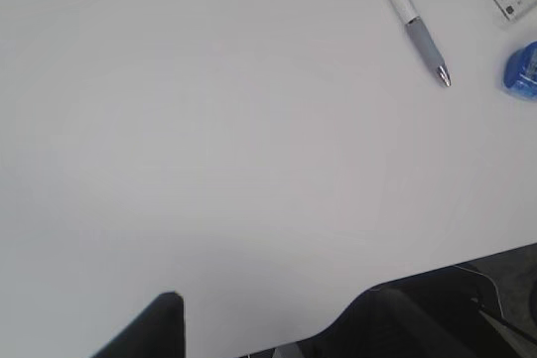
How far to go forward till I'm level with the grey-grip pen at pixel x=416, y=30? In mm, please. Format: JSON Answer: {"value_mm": 280}
